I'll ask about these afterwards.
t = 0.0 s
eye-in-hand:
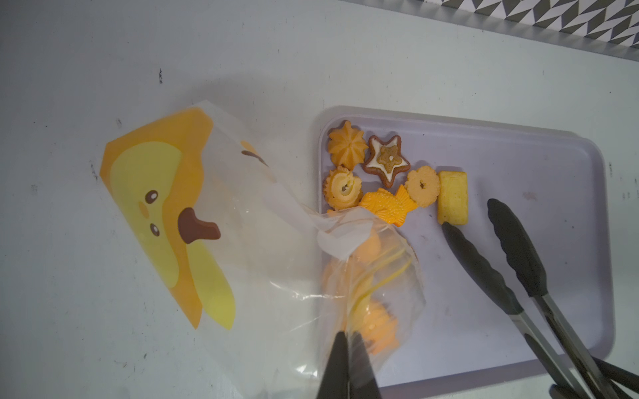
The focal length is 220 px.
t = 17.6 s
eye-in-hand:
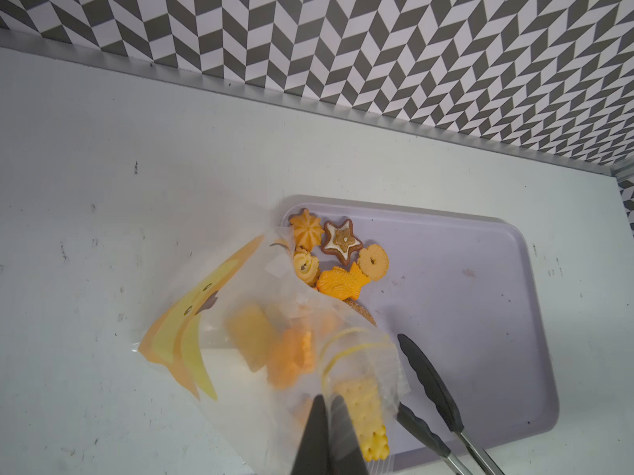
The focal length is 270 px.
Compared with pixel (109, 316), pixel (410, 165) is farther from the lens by 18 centimeters.
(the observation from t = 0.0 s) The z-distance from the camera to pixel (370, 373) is 7 centimeters.
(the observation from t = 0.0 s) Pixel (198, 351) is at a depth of 20 centimeters.
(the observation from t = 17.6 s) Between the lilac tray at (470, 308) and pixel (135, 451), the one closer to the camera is pixel (135, 451).
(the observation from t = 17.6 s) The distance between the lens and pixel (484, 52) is 34 centimeters.
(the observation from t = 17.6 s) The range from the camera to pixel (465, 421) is 32 centimeters.
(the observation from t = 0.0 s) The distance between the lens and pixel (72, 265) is 18 centimeters.
